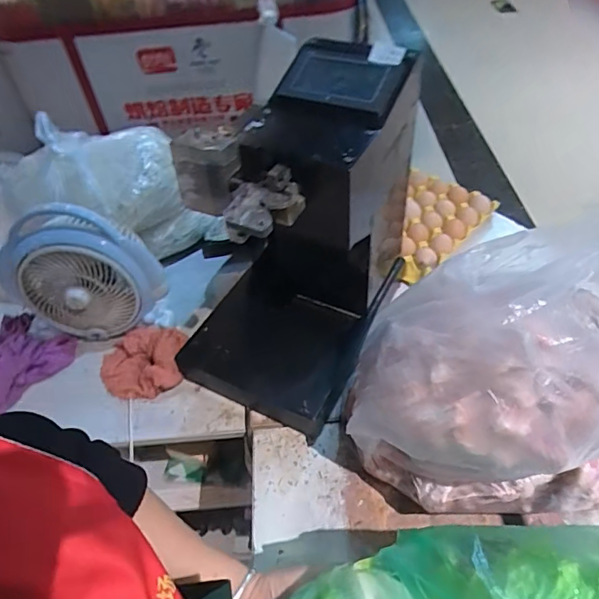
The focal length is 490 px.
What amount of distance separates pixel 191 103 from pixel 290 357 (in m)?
2.194

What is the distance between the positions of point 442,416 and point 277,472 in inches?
11.53

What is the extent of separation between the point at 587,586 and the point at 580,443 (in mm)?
155

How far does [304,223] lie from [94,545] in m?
0.453

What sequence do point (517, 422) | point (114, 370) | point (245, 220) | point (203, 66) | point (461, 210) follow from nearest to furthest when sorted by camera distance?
point (517, 422)
point (245, 220)
point (114, 370)
point (461, 210)
point (203, 66)

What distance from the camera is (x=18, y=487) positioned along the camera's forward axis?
0.716 feet

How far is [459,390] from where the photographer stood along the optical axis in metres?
0.500

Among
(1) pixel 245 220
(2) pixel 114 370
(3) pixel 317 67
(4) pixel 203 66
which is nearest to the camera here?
(1) pixel 245 220

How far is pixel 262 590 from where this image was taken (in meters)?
0.434

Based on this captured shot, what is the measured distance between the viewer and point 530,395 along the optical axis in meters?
0.467

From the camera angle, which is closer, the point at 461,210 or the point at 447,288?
the point at 447,288

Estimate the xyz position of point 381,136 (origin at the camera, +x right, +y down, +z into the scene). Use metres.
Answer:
(0.092, -0.183, 0.553)

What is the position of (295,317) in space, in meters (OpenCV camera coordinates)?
(-0.006, 0.030, 0.815)

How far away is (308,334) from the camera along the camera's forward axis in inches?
30.76

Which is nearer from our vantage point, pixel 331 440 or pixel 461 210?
pixel 331 440

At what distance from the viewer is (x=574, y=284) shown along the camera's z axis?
448 mm

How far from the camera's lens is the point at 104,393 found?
807 mm

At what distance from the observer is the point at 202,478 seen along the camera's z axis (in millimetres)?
1063

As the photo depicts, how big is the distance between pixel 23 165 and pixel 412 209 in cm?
73.7

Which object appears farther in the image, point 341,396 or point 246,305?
point 246,305

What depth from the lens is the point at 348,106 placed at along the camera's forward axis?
58.2 cm

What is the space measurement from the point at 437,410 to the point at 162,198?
2.115 feet

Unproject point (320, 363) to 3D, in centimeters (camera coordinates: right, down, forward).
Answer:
(3.1, 9.5, 73.7)
